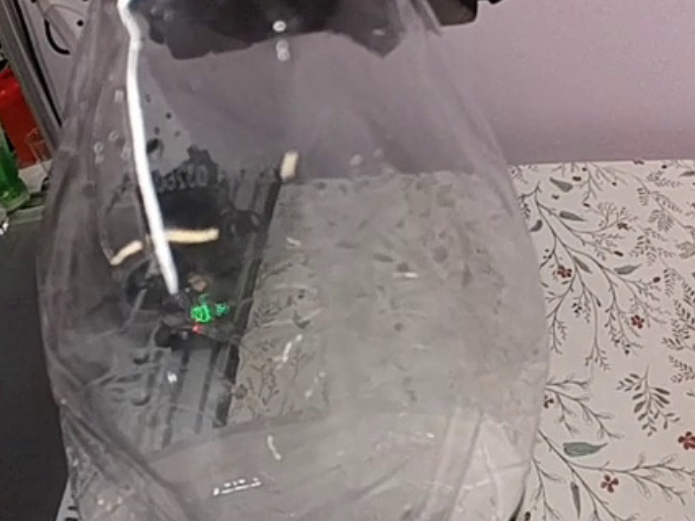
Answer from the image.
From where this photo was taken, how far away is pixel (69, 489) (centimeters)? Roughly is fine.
That's 41 cm.
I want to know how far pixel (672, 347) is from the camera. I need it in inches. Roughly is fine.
The depth is 17 in.
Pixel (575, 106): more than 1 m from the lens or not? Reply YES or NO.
NO
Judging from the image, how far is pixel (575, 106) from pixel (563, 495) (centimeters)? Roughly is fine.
Just about 50 cm.
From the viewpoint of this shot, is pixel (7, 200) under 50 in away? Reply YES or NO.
YES
